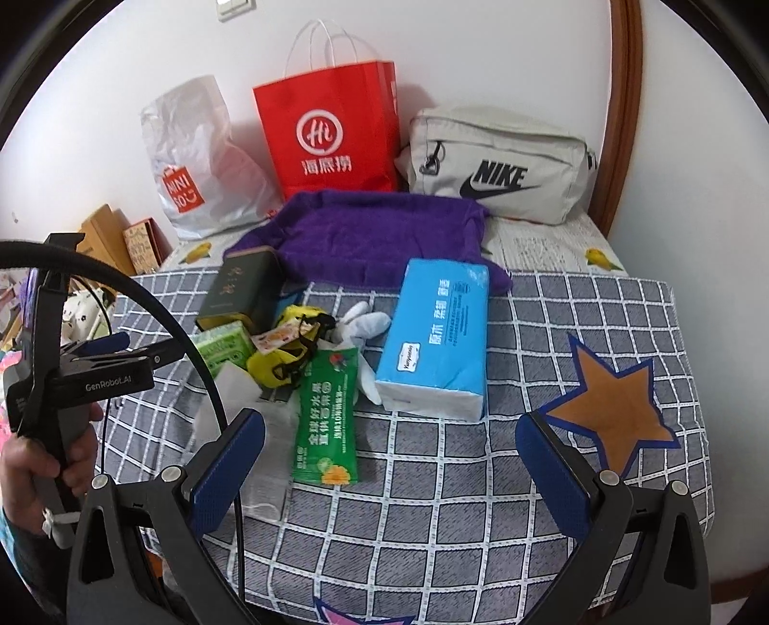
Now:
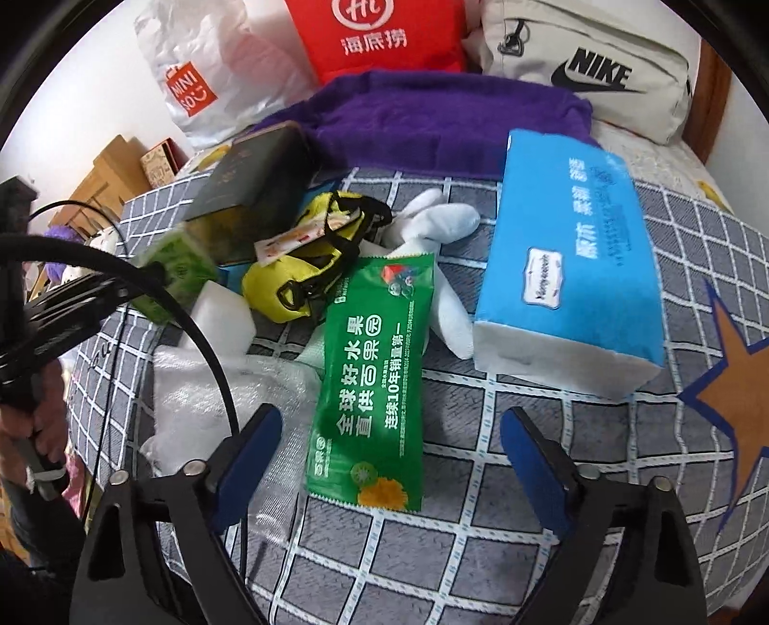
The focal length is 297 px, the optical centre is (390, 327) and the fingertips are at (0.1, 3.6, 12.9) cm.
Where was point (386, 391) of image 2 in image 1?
[334, 420]
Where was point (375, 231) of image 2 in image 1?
[325, 332]
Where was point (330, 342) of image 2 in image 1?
[303, 397]
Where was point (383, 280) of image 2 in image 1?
[330, 363]
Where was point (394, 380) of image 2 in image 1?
[338, 414]
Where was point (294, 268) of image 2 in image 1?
[282, 356]
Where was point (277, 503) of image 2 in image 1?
[272, 494]
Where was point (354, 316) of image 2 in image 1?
[315, 383]
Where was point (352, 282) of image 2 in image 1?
[314, 364]
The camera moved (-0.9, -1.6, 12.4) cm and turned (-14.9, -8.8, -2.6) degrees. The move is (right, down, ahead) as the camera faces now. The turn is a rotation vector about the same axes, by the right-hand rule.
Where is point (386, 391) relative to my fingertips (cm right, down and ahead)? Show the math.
Same point in image 1: (334, 420)
Lens distortion: too large to triangulate
Depth ≈ 12.9 cm
Right of the camera = (x - centre x) × depth / focal length = (386 - 390) × 12.9 / 297 = -0.2 cm
Down from the camera = (y - centre y) × depth / focal length = (391 - 327) × 12.9 / 297 = 2.8 cm
Offset = (right, down, depth) - fingertips = (-0.2, 2.8, 12.9) - (0.1, 3.6, 12.9) = (-0.3, -0.8, 0.0) cm
Between the fingers? yes
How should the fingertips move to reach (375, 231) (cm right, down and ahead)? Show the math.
Same point in image 1: (325, 332)
Lens distortion: too large to triangulate
Depth ≈ 16.9 cm
Right of the camera ≈ -0.9 cm
Down from the camera ≈ -5.7 cm
Offset = (right, down, depth) - fingertips = (-0.9, -5.7, 16.9) - (0.1, 3.6, 12.9) = (-1.0, -9.3, 4.0) cm
Between the fingers? no
